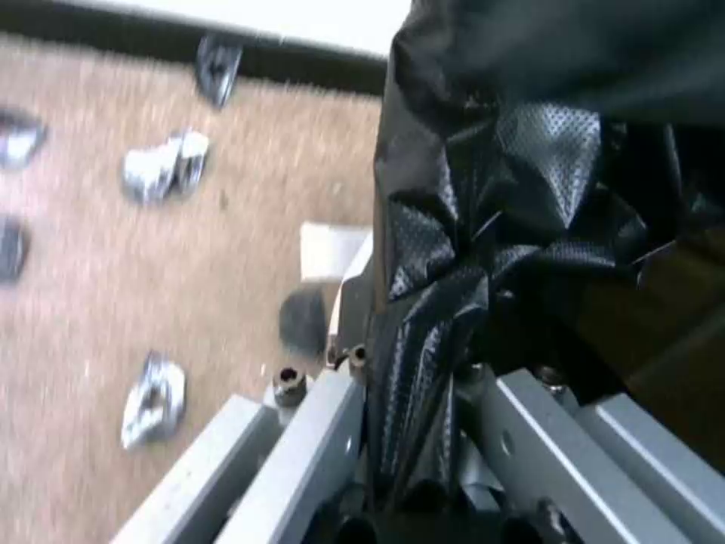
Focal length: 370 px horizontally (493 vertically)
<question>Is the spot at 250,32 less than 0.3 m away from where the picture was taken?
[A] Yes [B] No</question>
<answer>[B]</answer>
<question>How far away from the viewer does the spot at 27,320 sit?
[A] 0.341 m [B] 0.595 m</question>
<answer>[A]</answer>
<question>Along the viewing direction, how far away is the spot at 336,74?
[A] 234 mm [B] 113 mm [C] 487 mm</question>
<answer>[C]</answer>
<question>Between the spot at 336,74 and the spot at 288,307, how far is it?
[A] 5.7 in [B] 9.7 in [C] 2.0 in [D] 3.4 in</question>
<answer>[B]</answer>
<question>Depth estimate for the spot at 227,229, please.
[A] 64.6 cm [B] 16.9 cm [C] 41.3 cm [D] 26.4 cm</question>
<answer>[C]</answer>
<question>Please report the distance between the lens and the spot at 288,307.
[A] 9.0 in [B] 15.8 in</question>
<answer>[B]</answer>
